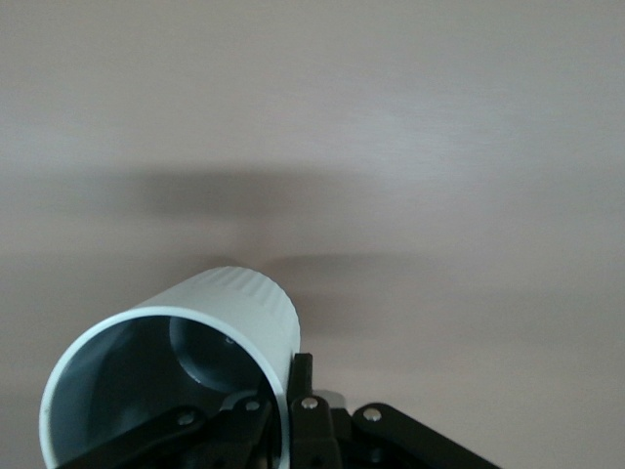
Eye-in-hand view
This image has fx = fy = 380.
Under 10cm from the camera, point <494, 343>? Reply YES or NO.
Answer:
NO
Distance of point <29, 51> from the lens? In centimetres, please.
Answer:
~22.4cm
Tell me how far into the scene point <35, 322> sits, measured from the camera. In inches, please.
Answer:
~10.0in
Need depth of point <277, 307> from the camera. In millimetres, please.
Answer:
~187mm
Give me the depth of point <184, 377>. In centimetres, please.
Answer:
~20.1cm
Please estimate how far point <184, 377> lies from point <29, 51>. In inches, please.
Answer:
~8.4in
